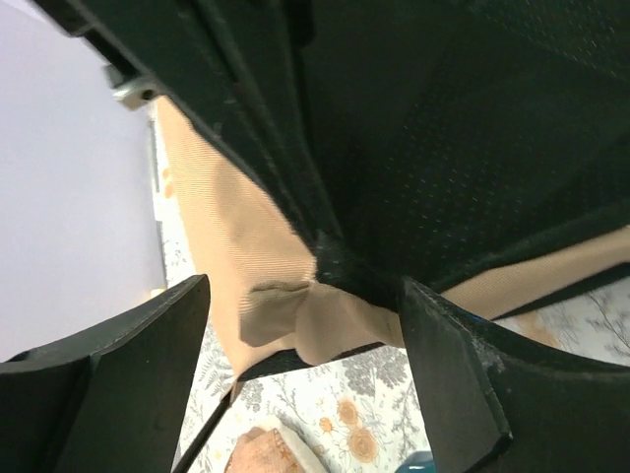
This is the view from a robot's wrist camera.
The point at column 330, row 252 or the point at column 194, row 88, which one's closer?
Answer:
the point at column 194, row 88
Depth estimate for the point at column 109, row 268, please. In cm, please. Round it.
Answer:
69 cm
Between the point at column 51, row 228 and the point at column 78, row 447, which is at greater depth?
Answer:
the point at column 51, row 228
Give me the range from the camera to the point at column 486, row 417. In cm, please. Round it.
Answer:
8 cm
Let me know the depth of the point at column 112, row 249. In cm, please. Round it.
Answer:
71 cm
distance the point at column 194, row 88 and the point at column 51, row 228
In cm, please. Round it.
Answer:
67 cm
